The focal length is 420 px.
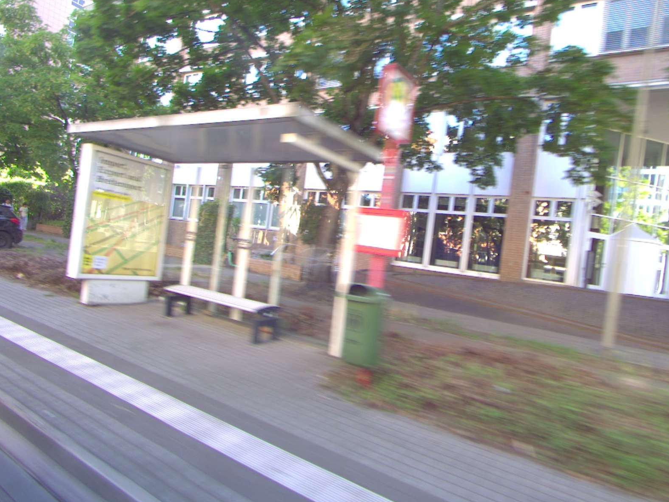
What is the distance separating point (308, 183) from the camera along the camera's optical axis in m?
21.5

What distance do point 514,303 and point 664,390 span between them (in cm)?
767

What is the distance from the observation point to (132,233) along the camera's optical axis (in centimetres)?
685

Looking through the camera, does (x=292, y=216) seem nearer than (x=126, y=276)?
No

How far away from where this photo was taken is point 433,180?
17.6 metres

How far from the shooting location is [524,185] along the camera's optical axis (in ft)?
49.2

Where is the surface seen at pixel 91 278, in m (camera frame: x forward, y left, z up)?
(6.37, 3.53, -0.38)

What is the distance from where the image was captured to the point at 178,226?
27.1m

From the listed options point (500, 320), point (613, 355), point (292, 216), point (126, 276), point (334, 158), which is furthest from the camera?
point (292, 216)

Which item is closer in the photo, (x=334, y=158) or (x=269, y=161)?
(x=334, y=158)

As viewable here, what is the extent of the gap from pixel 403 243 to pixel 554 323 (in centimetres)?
842

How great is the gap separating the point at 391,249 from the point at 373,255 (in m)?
0.20

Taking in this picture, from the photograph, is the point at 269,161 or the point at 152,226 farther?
the point at 152,226

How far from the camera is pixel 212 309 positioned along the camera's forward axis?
6.65 metres

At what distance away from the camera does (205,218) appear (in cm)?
1730

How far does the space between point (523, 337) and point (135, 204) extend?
7.30m

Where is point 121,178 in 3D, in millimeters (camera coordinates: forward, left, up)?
(6634, 3221, 1057)

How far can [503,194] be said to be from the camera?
15.8 meters

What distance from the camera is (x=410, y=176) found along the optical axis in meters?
18.2

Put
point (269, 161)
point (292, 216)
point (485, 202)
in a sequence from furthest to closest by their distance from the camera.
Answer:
point (485, 202)
point (292, 216)
point (269, 161)

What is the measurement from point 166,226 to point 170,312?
5.31 feet

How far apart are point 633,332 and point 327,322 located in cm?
877

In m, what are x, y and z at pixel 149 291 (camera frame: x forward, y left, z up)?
(8.02, 3.41, -0.72)
